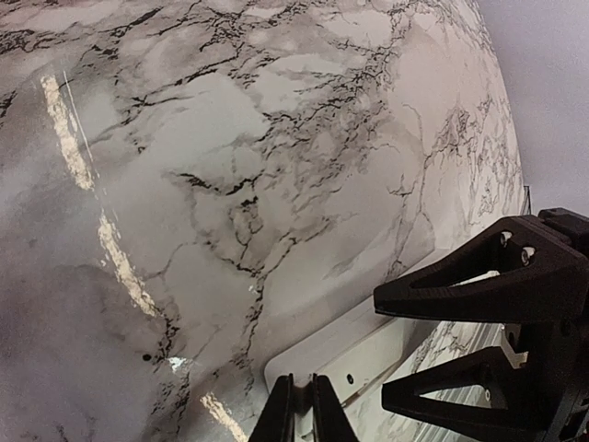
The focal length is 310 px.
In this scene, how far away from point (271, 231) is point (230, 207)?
0.062ft

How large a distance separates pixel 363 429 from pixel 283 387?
0.11 m

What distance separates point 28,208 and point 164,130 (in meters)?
0.05

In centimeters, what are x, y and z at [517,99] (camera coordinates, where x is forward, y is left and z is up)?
(45.5, -41.2, 24.2)

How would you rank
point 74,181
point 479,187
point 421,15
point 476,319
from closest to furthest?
point 74,181
point 476,319
point 421,15
point 479,187

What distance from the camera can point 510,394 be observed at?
108mm

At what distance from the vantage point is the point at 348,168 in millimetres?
141

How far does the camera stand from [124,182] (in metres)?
0.08

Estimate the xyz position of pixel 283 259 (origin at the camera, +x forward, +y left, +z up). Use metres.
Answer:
(0.116, 0.006, -0.012)

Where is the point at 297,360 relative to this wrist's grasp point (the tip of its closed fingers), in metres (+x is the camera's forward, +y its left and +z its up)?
(0.011, 0.002, 0.006)

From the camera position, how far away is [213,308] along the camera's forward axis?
0.319ft

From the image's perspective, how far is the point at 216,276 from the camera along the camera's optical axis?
9.8 cm

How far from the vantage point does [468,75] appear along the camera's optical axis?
278 millimetres

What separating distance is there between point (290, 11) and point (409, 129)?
10.3cm

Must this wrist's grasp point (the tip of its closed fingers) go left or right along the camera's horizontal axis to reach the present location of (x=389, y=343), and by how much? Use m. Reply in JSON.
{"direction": "right", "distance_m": 0.037}

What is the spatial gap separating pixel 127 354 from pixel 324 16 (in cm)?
16.6

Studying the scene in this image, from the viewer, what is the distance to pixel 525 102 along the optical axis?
0.45m

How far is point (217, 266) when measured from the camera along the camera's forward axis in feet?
0.32

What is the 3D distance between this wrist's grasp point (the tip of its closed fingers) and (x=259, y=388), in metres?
0.02

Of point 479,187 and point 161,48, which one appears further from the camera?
point 479,187

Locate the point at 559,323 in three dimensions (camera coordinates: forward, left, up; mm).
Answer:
(88, -100, -37)

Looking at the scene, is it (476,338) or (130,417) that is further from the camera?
(476,338)

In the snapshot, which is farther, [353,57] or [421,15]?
[421,15]

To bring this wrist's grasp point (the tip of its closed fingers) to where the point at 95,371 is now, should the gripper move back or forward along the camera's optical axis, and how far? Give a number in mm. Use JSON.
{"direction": "back", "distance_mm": 23}

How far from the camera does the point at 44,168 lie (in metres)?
0.06

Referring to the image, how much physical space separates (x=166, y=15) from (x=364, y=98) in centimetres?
10.4

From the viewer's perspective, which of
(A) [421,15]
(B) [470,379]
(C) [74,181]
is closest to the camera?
(C) [74,181]
